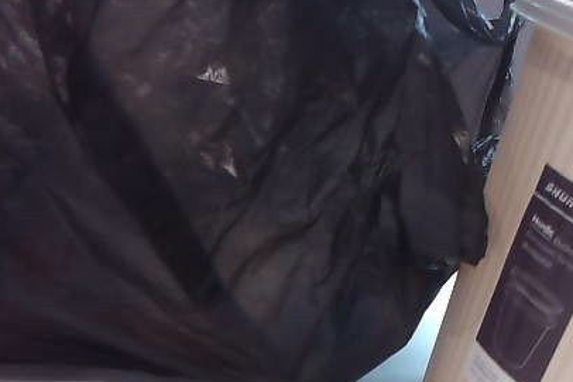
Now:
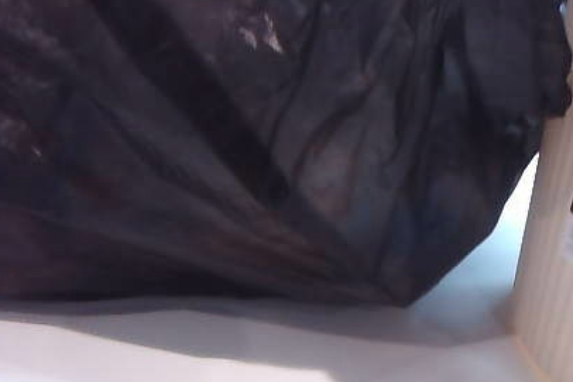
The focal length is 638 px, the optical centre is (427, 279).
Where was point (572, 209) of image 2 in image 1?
[477, 338]
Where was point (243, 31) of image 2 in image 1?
[203, 154]
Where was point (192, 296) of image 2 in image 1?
[108, 368]
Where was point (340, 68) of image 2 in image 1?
[287, 200]
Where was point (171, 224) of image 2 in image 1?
[102, 307]
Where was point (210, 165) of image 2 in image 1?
[152, 263]
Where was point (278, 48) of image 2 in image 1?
[233, 172]
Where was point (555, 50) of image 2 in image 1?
[474, 216]
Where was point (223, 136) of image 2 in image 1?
[169, 240]
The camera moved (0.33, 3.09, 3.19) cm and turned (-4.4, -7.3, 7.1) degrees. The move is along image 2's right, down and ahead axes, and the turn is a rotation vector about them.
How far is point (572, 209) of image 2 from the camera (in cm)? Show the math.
In image 1: (477, 338)
Lens distortion: small
With the camera's turn undone = (477, 338) rotated by (4.4, 7.3, -7.1) degrees = (564, 278)
Disparity in y = 278 - 209 = 69 px
Pixels from centre = 278 - 279 = -1 px
Depth = (focal length · move down - pixels from centre · move ahead) / disparity = (638 · 3.09 - (-1) · 3.19) / 69 = (1971.42 - (-3.19)) / 69 = 1974.61 / 69 = 28.6 cm
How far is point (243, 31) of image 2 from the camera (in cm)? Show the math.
In image 1: (203, 154)
Lens distortion: small
With the camera's turn undone = (203, 154) rotated by (4.4, 7.3, -7.1) degrees = (272, 131)
Disparity in y = 131 - 31 = 100 px
Pixels from centre = 131 - 279 = -148 px
Depth = (focal length · move down - pixels from centre · move ahead) / disparity = (638 · 3.09 - (-148) · 3.19) / 100 = (1971.42 - (-472.12)) / 100 = 2443.54 / 100 = 24.4 cm
